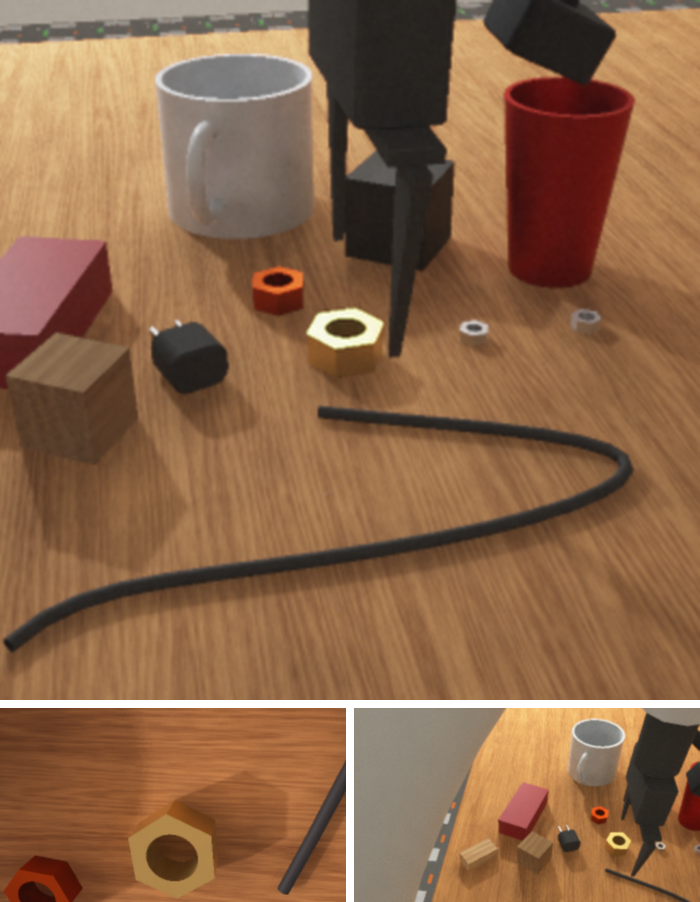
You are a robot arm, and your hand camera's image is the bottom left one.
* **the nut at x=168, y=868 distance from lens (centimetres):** 16.1
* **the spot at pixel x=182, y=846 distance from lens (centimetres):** 16.5
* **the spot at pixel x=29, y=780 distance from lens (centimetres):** 16.9
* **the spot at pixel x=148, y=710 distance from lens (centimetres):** 14.9
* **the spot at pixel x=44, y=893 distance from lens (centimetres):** 18.7
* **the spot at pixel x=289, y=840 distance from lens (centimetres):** 15.5
